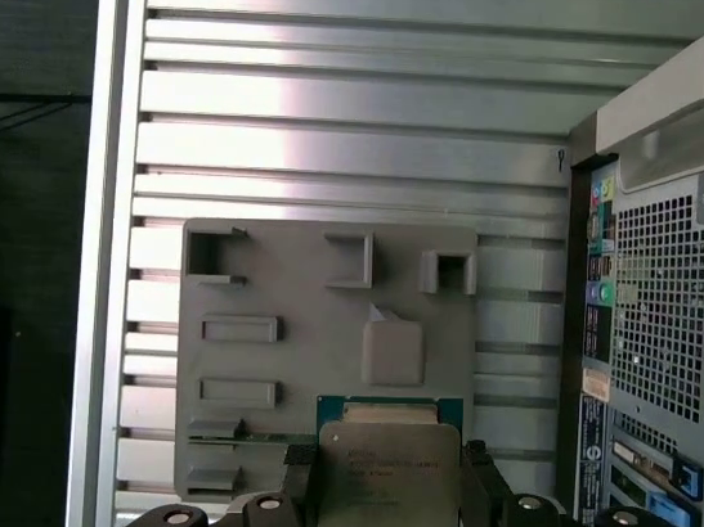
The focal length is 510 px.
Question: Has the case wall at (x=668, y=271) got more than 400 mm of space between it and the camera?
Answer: No.

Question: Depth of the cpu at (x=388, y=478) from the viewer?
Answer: 151 mm.

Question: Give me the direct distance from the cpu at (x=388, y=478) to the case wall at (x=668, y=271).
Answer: 203 mm.

